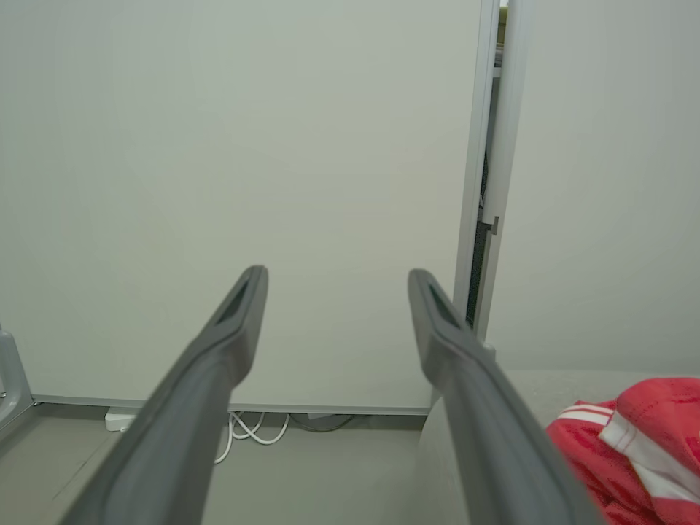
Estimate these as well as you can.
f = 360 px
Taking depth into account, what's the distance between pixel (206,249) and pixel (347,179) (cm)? 30.0 centimeters.
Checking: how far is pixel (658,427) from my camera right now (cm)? 22.6 centimeters.
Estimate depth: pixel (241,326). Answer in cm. 8.6 centimeters.
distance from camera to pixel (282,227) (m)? 0.666 meters.
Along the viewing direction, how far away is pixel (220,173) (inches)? 25.0 inches.
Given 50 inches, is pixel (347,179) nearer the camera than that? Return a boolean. True
